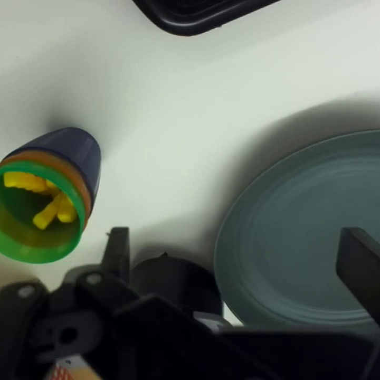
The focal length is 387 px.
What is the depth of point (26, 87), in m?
0.335
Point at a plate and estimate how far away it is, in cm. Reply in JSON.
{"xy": [346, 211], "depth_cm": 35.4}
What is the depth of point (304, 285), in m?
0.399
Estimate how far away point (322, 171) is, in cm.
33.4
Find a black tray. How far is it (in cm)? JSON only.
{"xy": [186, 23], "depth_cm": 27.0}
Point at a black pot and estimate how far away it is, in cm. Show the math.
Pixel: (171, 280)
Edge pixels: (137, 263), (222, 303)
Apparent size = √((222 - 137)² + (303 - 263)²) = 94 px
Actual size ≈ 9.3 cm
Depth = focal length × actual size / apparent size = 387 × 9.3 / 94 = 38.3 cm
